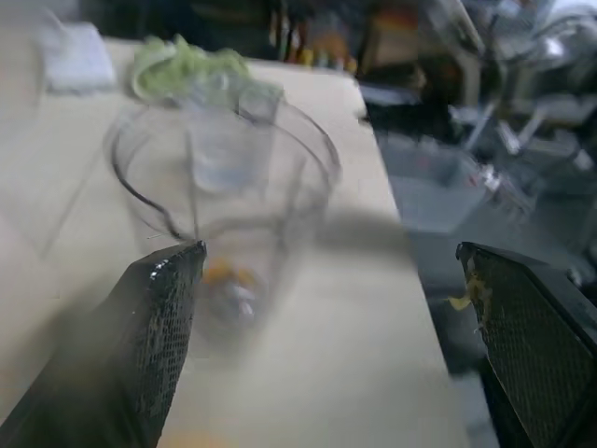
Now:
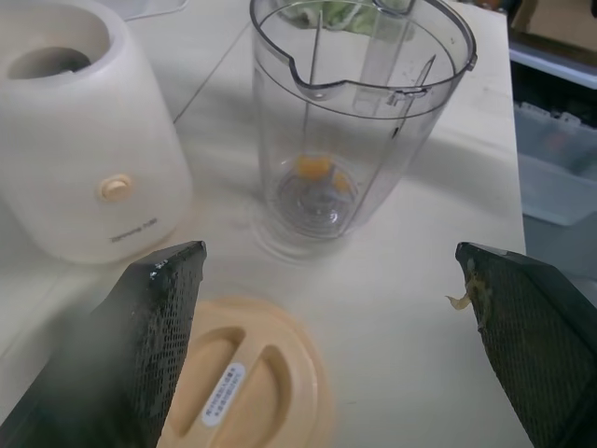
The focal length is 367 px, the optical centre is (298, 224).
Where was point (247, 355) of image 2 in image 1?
out of view
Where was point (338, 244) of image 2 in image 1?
[255, 331]
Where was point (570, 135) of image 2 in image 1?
[431, 155]
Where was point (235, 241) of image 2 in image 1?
hidden
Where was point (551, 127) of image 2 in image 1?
[415, 150]
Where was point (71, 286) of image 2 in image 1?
out of view
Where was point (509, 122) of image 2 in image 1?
[382, 169]
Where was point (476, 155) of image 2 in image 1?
[361, 206]
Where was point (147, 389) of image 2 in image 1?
on the gripper
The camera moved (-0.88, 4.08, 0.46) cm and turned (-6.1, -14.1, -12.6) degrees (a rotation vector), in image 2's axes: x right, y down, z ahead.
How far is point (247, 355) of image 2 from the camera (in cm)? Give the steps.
In image 1: out of view, so can't triangulate
Depth by eye ~ 23.9 cm
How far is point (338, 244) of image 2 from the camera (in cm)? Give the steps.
In image 1: (255, 331)
Lens distortion: small
Without the rotation = (255, 331) rotated by (6.1, 14.1, 12.6) degrees = (328, 288)
Shift in y = 288 - 244 = 44 px
Pixels from centre = 288 - 224 = 64 px
Depth = (focal length * move down - pixels from centre * move ahead) / shift = (367 * 4.08 - 64 * 0.46) / 44 = (1497.36 - 29.44) / 44 = 1467.92 / 44 = 33.4 cm
